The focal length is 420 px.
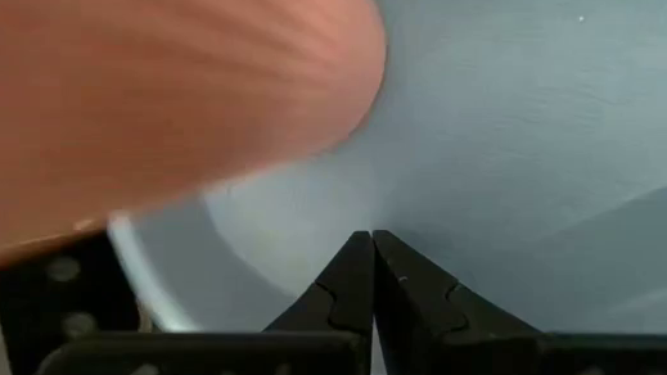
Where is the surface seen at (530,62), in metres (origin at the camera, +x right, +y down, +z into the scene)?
(0.043, -0.028, 0.090)

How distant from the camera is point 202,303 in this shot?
12.5cm

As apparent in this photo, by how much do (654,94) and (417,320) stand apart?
66 mm

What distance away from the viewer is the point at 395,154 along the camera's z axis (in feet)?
0.35

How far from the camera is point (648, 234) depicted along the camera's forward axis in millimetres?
86

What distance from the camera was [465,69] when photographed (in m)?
0.10

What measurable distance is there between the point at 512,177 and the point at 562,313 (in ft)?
0.11

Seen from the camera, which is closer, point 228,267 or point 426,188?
point 426,188

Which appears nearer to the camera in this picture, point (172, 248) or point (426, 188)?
point (426, 188)

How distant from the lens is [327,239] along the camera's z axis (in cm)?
11.6

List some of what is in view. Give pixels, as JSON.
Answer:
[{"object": "cup", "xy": [109, 71]}]

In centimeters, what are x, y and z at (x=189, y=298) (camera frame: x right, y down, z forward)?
(-4.4, 3.4, 12.5)

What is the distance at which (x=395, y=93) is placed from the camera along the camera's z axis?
10.4 centimetres

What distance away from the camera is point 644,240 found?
0.285 ft

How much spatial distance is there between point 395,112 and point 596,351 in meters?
0.08

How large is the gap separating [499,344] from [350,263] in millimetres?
44

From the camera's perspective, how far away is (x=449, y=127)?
0.10 m

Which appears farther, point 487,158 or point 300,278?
point 300,278
